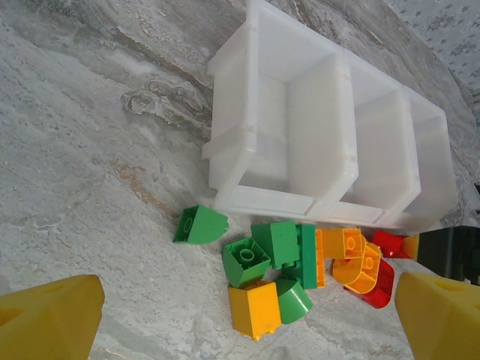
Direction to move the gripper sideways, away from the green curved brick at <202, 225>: right.
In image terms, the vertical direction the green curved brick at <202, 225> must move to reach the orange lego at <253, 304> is down.
